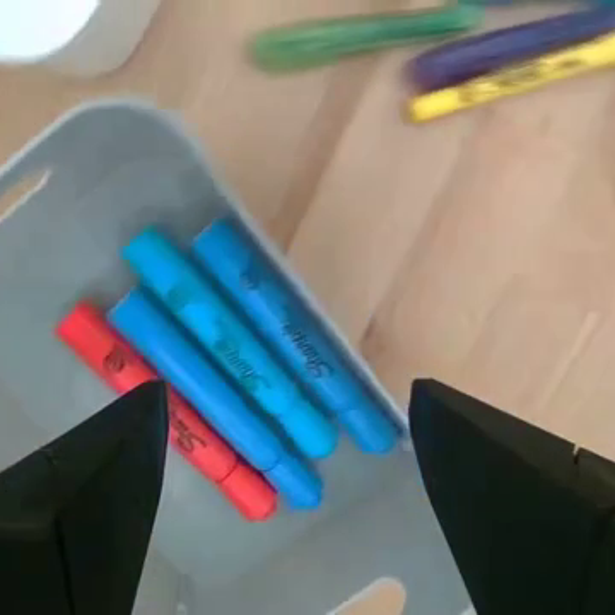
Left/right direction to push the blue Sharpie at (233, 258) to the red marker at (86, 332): left.
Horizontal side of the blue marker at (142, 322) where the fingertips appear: right
